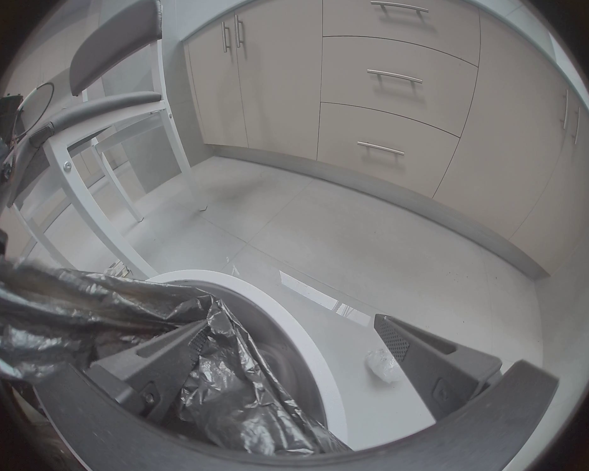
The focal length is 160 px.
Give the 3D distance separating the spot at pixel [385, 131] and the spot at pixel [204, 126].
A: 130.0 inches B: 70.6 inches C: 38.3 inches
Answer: C
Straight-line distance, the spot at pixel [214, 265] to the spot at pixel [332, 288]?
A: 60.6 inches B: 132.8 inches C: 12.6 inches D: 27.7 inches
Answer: C
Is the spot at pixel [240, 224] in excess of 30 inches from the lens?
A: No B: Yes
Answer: A
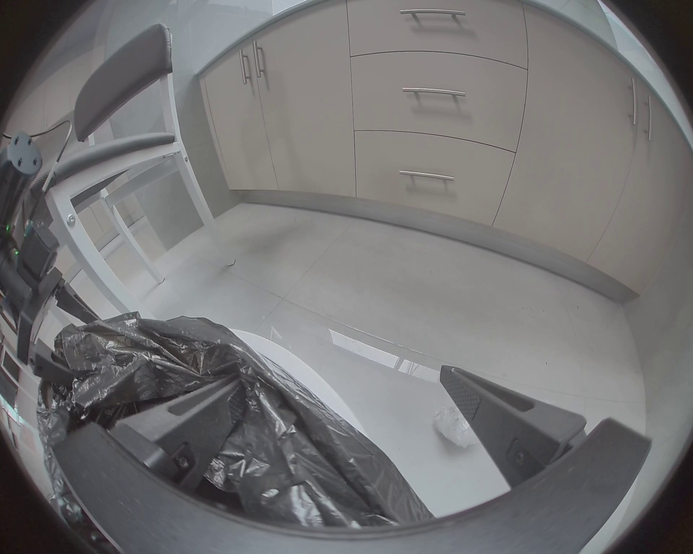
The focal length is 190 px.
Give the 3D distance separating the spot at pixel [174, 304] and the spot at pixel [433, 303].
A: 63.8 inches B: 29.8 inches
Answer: B
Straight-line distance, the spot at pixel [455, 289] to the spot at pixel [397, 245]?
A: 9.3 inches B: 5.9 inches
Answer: A
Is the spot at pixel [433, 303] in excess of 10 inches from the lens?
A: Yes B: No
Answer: A
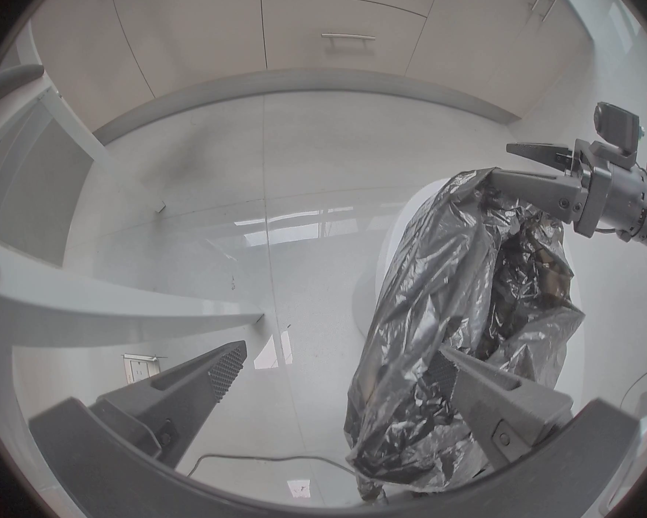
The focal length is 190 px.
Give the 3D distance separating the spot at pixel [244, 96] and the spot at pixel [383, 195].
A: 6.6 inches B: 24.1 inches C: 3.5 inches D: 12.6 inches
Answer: B
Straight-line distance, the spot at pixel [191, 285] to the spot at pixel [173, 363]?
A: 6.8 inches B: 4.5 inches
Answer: A
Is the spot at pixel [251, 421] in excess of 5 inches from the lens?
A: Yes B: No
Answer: A
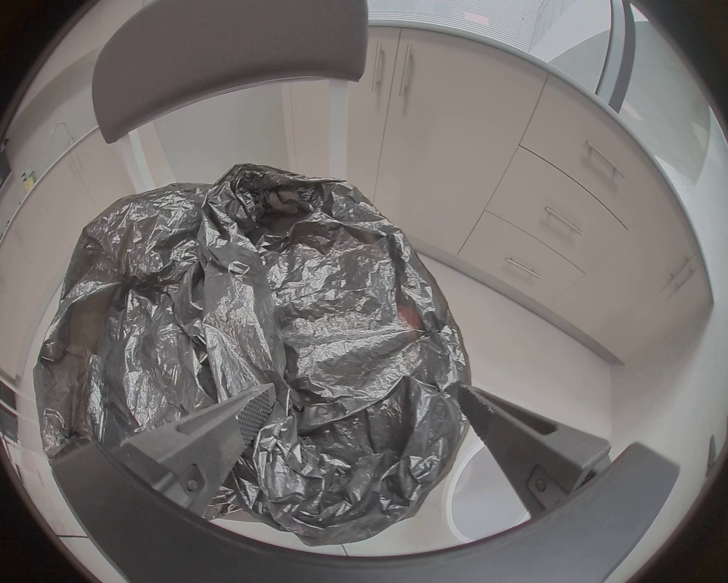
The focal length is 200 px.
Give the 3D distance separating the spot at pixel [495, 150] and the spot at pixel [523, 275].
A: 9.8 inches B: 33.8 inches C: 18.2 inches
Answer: C
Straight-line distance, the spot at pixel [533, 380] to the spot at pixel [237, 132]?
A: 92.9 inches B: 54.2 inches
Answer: B
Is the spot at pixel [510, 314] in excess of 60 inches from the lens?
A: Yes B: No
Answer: B
